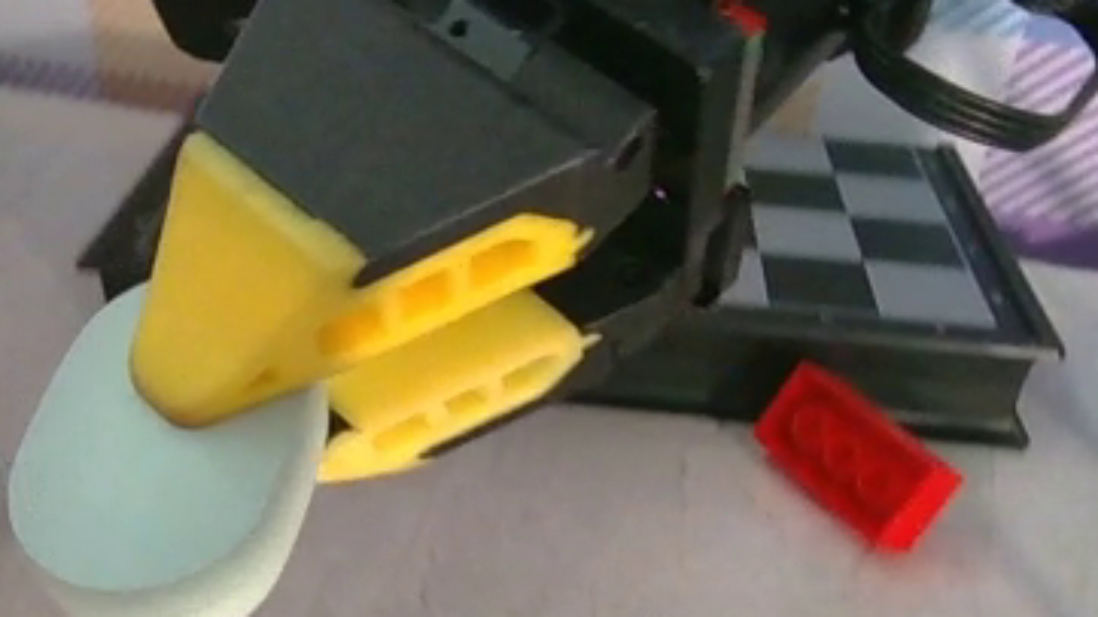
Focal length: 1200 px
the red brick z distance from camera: 40 centimetres.
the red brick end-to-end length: 7 centimetres.
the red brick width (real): 4 centimetres.
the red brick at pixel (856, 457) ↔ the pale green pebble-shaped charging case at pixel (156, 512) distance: 30 centimetres.
